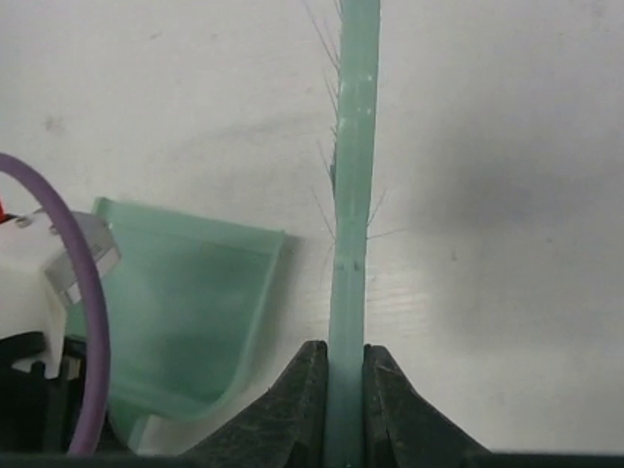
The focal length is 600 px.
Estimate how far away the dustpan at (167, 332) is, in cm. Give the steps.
Real span ≈ 13.3 cm
Endpoints: (152, 414), (190, 217)
Span in the image = √((190 - 152)² + (414 - 217)²) = 201 px
Depth = focal length × real span / span in the image = 600 × 13.3 / 201 = 39.7 cm
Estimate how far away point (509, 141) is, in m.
0.350
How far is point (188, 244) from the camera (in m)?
0.401
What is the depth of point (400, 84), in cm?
37.2
